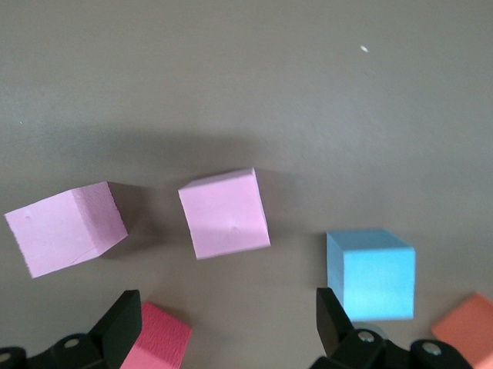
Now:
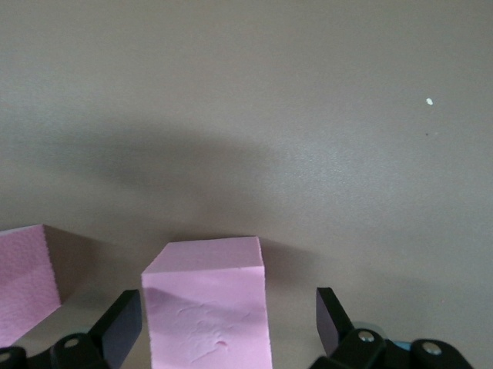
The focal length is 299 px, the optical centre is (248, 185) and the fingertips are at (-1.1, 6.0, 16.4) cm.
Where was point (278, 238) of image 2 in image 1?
[268, 167]
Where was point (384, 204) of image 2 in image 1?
[341, 131]
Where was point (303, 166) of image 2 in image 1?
[278, 111]
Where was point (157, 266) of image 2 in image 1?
[188, 186]
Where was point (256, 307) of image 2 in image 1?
[253, 200]
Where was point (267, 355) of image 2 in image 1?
[265, 233]
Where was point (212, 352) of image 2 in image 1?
[229, 234]
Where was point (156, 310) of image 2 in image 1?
[191, 212]
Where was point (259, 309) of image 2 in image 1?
[255, 202]
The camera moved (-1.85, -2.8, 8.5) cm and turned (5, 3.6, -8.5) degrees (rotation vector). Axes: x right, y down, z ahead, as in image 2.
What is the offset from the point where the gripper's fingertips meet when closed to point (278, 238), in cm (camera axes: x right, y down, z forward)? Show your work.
Match in image 1: (268, 167)
Lens distortion: small
Corrected for the turn = (268, 167) rotated by (-5, -3.6, 8.5) degrees = (250, 195)
Parallax in y = 195 - 238 = -43 px
Pixels from centre = 195 - 185 = 10 px
Depth = (focal length × move down - pixels from centre × move ahead) / parallax = (299 × (-2.8) - 10 × 8.5) / (-43) = (-837.2 - 85) / (-43) = -922.2 / (-43) = 21.4 cm
Right of the camera = (x - centre x) × depth / focal length = (278 - 248) × 21.4 / 299 = 2.1 cm
Down from the camera = (y - centre y) × depth / focal length = (238 - 185) × 21.4 / 299 = 3.8 cm
From the fingertips = (right, down, depth) - fingertips = (2.1, 3.8, 21.4) - (-1.1, 6.0, 16.4) = (3.2, -2.2, 5.0) cm
Would closing now pinch that exact spot? no
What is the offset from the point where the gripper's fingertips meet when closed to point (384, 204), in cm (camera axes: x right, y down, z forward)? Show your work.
Match in image 1: (341, 131)
Lens distortion: small
Corrected for the turn = (341, 131) rotated by (-5, -3.6, 8.5) degrees = (325, 171)
Parallax in x = 325 - 384 = -59 px
Pixels from centre = 325 - 248 = 77 px
Depth = (focal length × move right - pixels from centre × move ahead) / parallax = (299 × (-1.85) - 77 × 8.5) / (-59) = (-553.15 - 654.5) / (-59) = -1207.65 / (-59) = 20.5 cm
Right of the camera = (x - centre x) × depth / focal length = (384 - 248) × 20.5 / 299 = 9.3 cm
Down from the camera = (y - centre y) × depth / focal length = (204 - 185) × 20.5 / 299 = 1.3 cm
From the fingertips = (right, down, depth) - fingertips = (9.3, 1.3, 20.5) - (-1.1, 6.0, 16.4) = (10.4, -4.7, 4.1) cm
Would closing now pinch that exact spot? no
